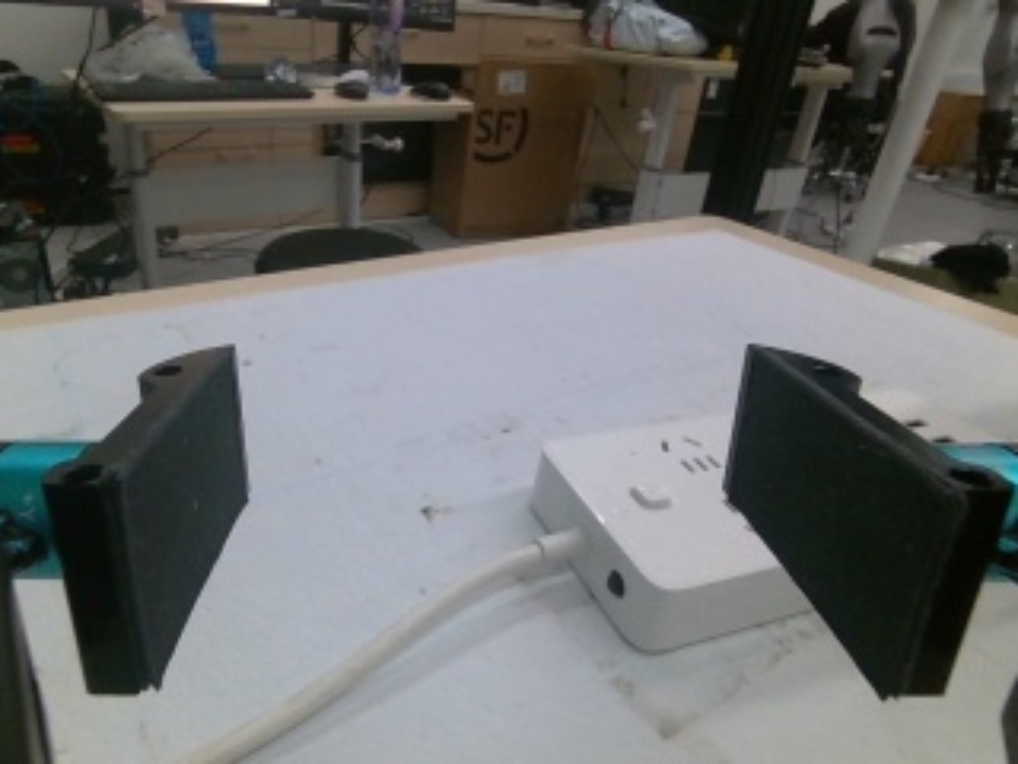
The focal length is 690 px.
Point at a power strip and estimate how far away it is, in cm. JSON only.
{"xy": [691, 526], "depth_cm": 24.4}
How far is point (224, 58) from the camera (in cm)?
196.3
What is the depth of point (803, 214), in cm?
298.9
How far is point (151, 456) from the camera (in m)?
0.07
